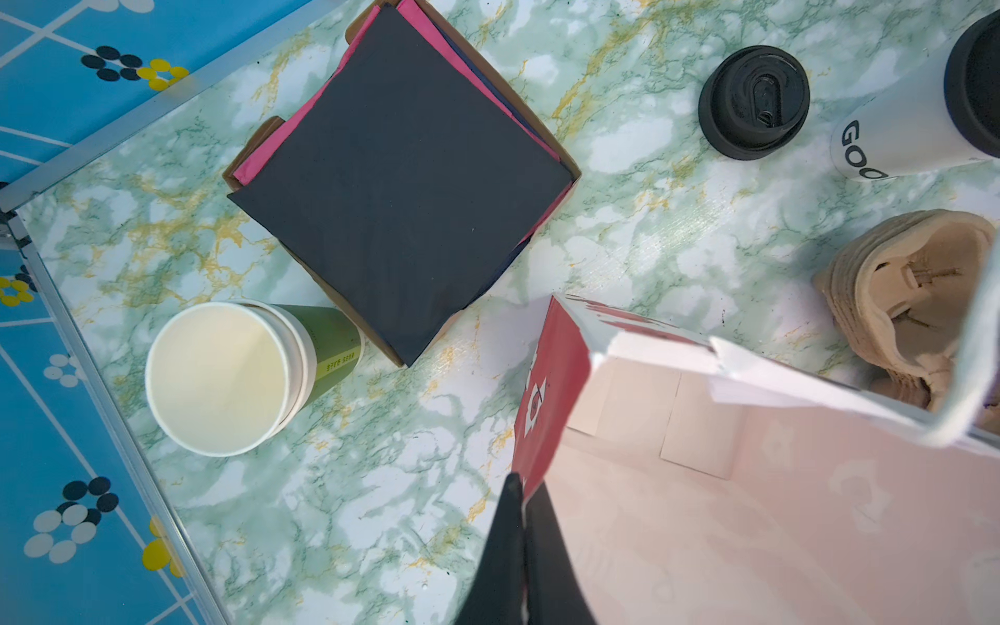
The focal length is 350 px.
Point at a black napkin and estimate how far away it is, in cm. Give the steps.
Position in the image: (400, 189)
Endpoints: (314, 106), (496, 275)
Size in pixels = sqrt((496 - 314)^2 + (275 - 106)^2) = 248 px
Actual size ≈ 19.7 cm
Distance = focal length * actual size / size in pixels = 350 * 19.7 / 248 = 27.8 cm
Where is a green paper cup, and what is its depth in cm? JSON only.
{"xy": [324, 347], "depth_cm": 26.0}
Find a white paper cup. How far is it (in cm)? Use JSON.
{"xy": [892, 144], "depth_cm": 27.0}
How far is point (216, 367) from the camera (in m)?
0.233
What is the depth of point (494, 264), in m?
0.283
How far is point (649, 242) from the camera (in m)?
0.331
